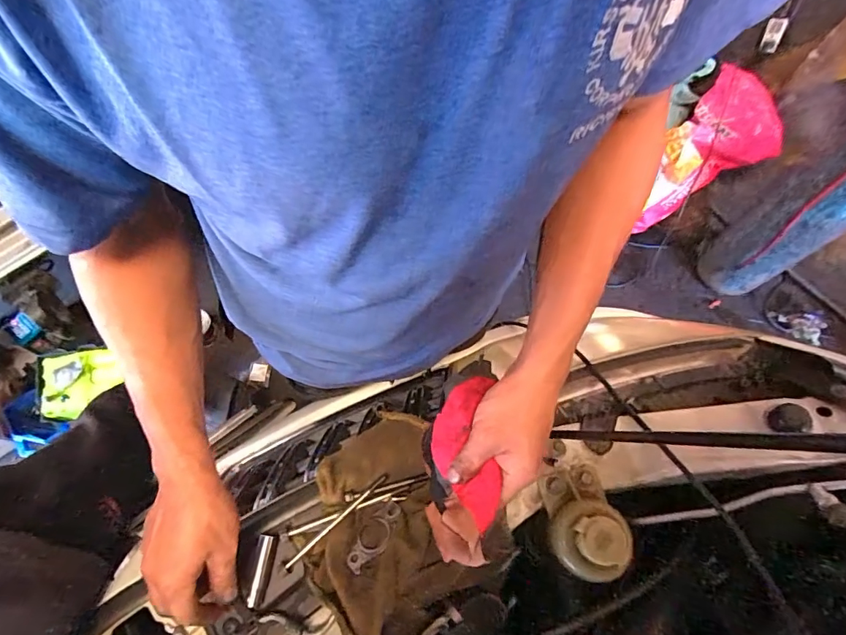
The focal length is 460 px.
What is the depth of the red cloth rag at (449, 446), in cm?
41.1
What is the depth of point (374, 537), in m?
0.452
